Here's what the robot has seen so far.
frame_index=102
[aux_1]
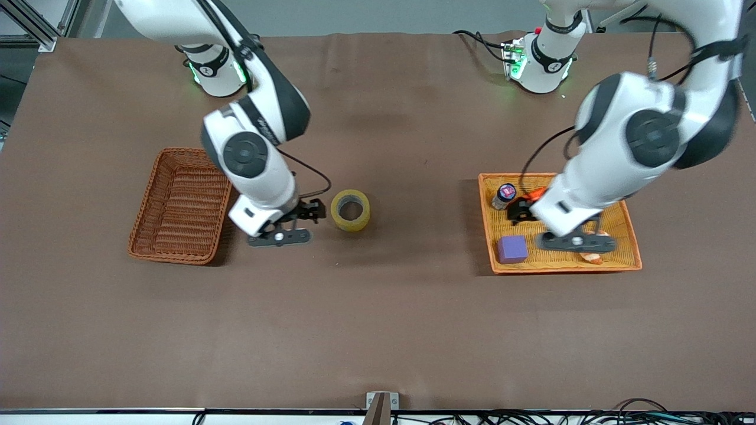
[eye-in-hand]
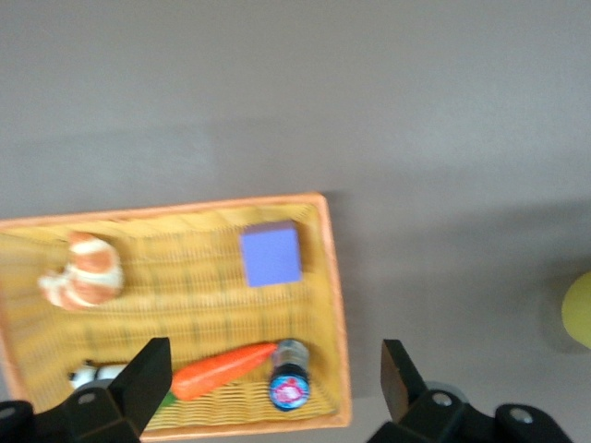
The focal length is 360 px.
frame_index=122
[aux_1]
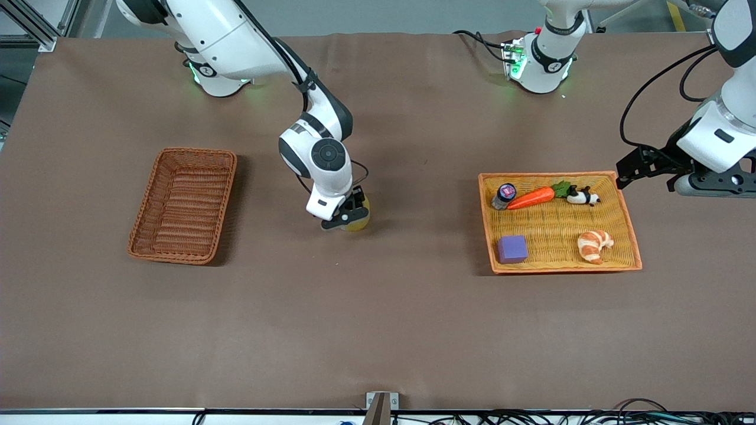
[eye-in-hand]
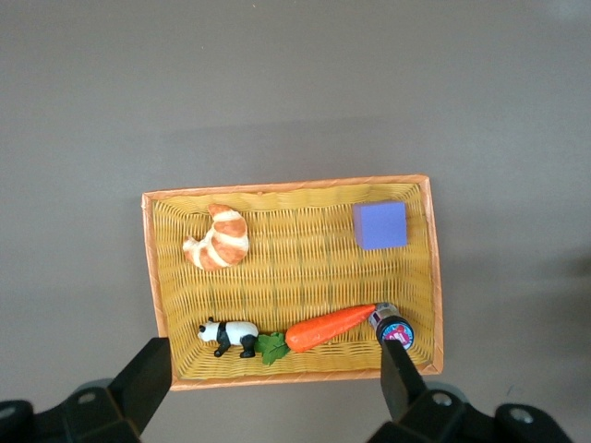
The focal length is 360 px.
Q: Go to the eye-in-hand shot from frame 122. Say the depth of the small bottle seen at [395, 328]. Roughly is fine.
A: 474 millimetres
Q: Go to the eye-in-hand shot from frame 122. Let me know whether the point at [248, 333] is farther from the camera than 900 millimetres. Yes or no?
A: No
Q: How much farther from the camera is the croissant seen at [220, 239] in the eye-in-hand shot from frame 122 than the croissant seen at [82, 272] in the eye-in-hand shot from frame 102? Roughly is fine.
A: 93 millimetres
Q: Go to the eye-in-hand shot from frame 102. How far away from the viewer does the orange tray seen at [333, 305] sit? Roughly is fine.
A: 400 millimetres
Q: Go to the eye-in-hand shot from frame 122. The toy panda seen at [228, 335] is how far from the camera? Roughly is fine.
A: 530 millimetres
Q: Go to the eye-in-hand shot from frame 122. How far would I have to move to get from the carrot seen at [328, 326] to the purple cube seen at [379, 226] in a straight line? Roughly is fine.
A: 170 millimetres
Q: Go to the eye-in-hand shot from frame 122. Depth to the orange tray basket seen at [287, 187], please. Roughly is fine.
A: 488 millimetres
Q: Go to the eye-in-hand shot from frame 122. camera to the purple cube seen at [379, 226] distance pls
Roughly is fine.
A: 485 millimetres
